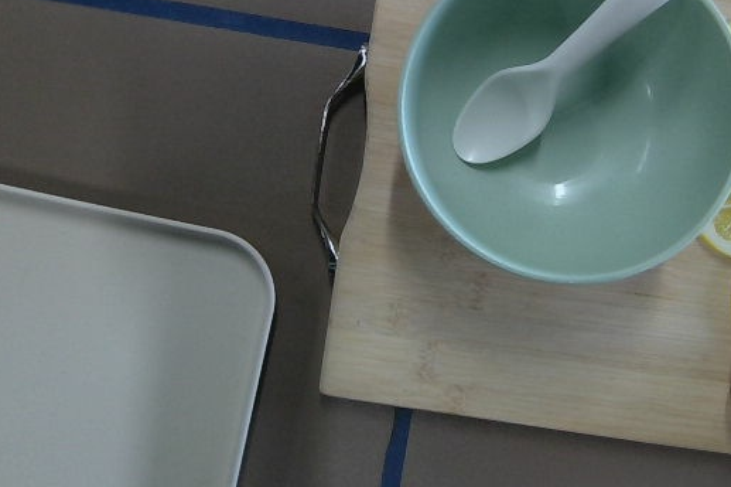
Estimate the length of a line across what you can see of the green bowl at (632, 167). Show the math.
Physical size ~ 13.6 cm
Edge pixels: (428, 14), (718, 207)
Apparent size = sqrt((718 - 428)**2 + (207 - 14)**2) = 348 px
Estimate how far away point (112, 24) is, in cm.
33.4
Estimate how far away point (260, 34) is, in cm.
33.5
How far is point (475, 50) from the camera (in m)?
0.291
